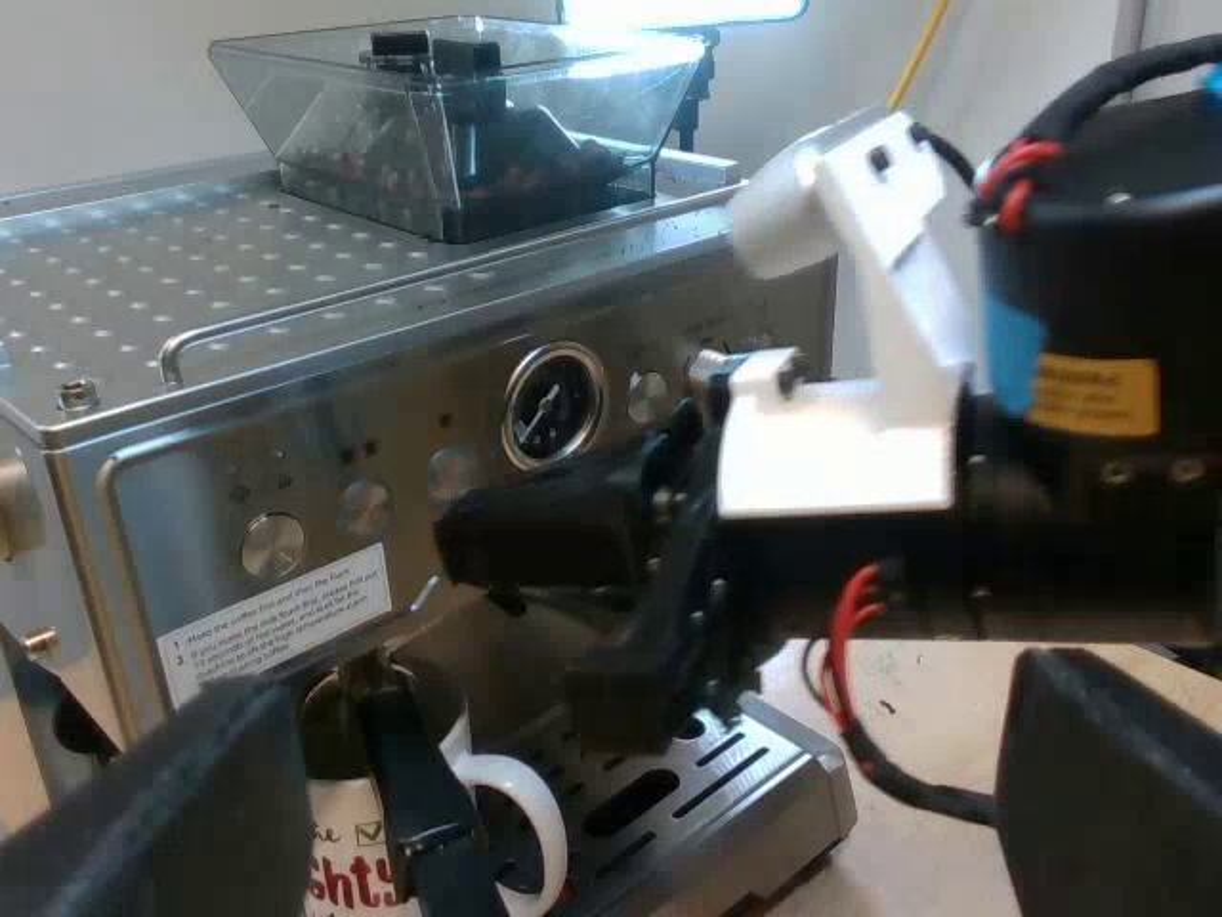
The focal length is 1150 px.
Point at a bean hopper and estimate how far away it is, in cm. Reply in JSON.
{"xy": [459, 115], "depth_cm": 39.5}
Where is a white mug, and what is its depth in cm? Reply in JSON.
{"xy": [348, 843], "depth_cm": 42.8}
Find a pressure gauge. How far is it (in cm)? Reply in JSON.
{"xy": [552, 404], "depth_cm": 38.4}
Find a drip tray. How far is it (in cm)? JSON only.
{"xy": [764, 761], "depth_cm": 56.1}
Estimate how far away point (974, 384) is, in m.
0.247
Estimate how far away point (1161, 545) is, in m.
0.229
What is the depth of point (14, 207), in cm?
46.7
